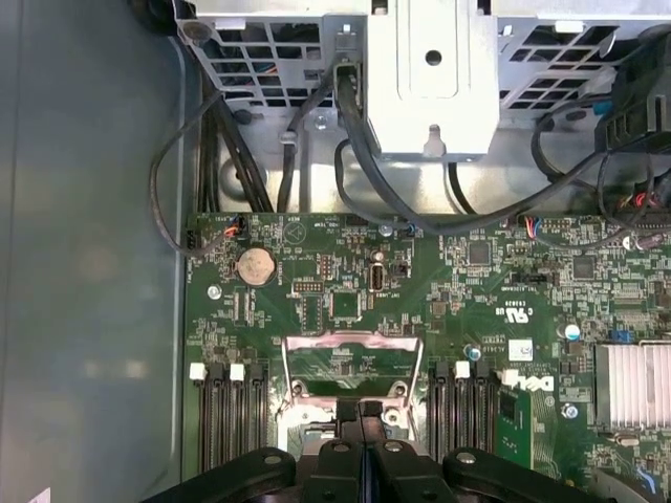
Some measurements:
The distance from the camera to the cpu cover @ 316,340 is 0.227m.
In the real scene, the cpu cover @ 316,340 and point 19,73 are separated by 0.168m, point to point.
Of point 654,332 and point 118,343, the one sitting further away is point 654,332.
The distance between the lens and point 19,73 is 0.110m.
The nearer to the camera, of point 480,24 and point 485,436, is point 480,24.
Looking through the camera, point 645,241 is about 0.227m away.
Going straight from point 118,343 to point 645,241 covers 0.268m.
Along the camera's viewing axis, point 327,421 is 0.220m out.
